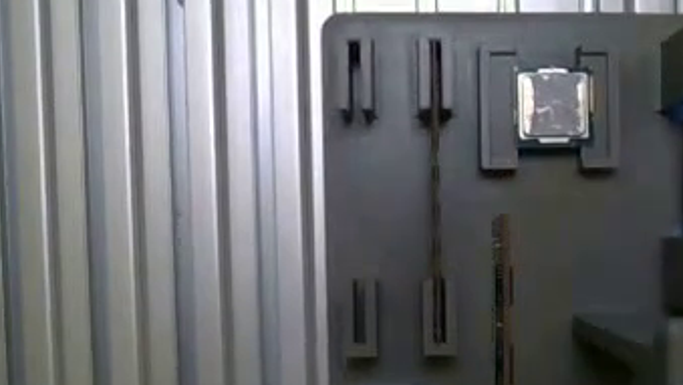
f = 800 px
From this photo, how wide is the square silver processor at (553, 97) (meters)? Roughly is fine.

Around 0.03 meters, I'd say.

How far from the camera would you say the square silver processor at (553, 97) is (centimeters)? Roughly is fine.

Depth: 36 centimeters.

